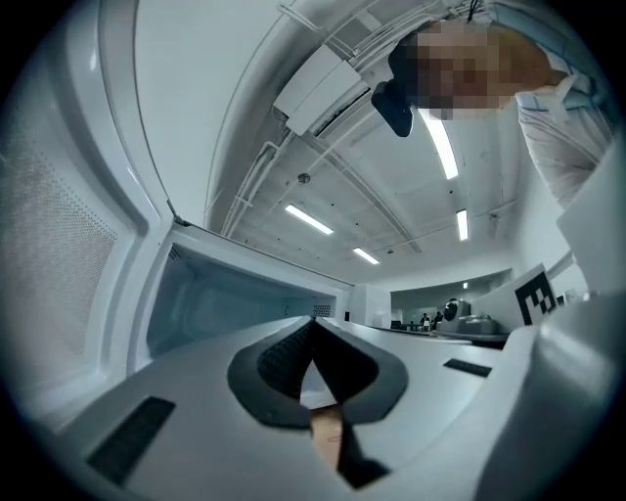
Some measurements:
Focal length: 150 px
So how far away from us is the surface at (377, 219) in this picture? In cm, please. 356.1 centimetres
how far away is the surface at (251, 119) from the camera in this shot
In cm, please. 148.7 centimetres
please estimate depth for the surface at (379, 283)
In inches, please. 210.7 inches
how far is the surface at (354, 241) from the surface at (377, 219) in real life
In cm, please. 111.8 centimetres
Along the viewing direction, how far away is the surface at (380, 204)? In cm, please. 306.4 centimetres
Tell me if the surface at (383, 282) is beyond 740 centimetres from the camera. no
